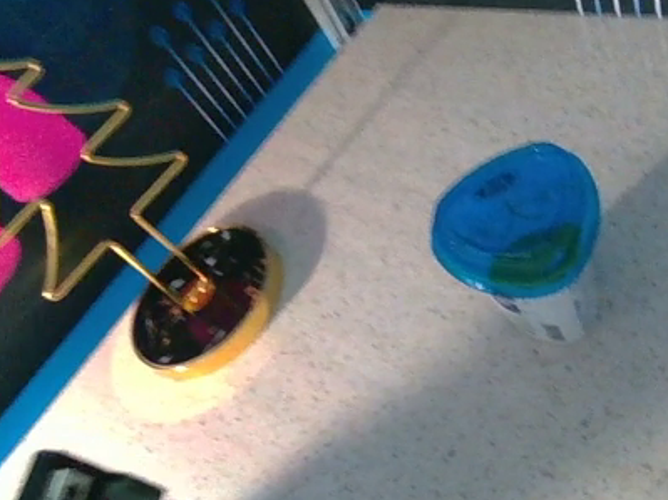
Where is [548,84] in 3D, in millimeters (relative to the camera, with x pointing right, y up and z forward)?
(186, 143, 570)

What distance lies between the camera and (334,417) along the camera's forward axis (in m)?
0.47

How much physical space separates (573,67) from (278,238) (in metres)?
0.30

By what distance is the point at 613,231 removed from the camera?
1.470ft

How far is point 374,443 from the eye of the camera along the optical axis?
0.44 metres

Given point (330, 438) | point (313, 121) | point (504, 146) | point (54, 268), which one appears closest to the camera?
point (330, 438)

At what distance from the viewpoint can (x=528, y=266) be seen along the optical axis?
0.35 m

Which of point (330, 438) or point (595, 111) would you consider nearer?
point (330, 438)

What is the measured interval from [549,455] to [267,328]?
269 mm

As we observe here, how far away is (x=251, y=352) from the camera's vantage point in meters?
0.55

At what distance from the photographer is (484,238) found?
1.212 feet

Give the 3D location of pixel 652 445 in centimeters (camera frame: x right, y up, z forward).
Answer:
(18.0, -11.0, 35.0)

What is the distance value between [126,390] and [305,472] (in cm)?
22.8

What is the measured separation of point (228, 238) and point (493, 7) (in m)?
0.35

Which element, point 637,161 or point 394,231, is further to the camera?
point 394,231

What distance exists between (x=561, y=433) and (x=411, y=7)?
0.54m

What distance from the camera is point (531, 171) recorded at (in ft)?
1.24

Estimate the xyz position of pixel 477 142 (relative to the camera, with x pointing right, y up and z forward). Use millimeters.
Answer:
(125, 92, 571)

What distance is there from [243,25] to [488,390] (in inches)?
20.79

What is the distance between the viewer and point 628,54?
1.784 ft

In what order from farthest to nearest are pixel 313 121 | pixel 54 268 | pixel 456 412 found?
1. pixel 313 121
2. pixel 54 268
3. pixel 456 412

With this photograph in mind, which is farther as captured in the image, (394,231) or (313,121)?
(313,121)

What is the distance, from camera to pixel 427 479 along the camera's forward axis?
405mm
